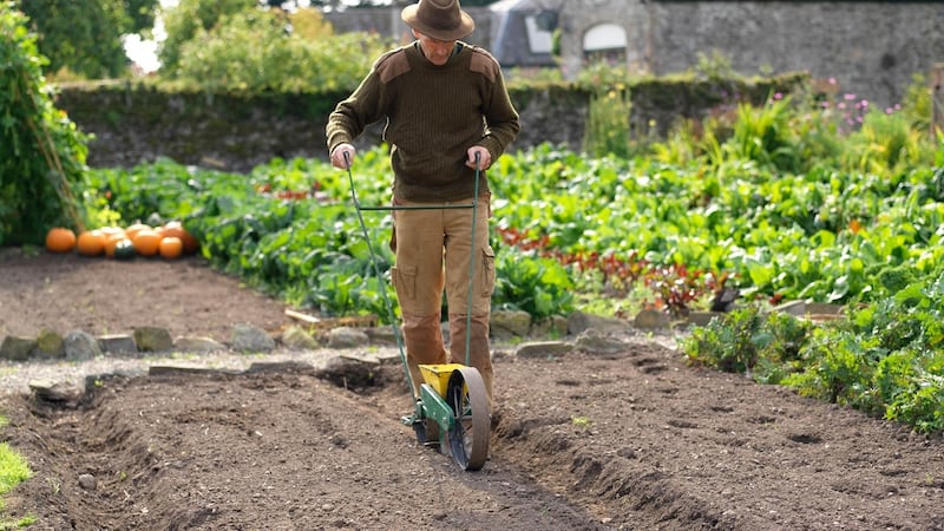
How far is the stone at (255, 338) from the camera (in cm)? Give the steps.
Edges: (230, 342), (275, 342)
Actual size ≈ 28.5 cm
Apparent size = 275 - 230 = 45 px
Focal length ≈ 1420 px
Depth = focal length · actual size / apparent size = 1420 · 28.5 / 45 = 899.3 cm
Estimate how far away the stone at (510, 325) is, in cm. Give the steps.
Edges: (489, 323), (531, 323)
Actual size ≈ 26.9 cm
Apparent size = 531 - 489 = 42 px
Depth = focal length · actual size / apparent size = 1420 · 26.9 / 42 = 909.5 cm
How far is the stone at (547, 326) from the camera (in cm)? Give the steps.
Edges: (531, 326), (568, 326)
Actual size ≈ 23.7 cm
Apparent size = 568 - 531 = 37 px
Depth = focal length · actual size / apparent size = 1420 · 23.7 / 37 = 909.6 cm
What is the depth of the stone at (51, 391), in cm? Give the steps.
Edges: (31, 391), (81, 392)
Actual size ≈ 26.6 cm
Apparent size = √((81 - 31)² + (392 - 391)²) = 50 px
Depth = focal length · actual size / apparent size = 1420 · 26.6 / 50 = 755.4 cm
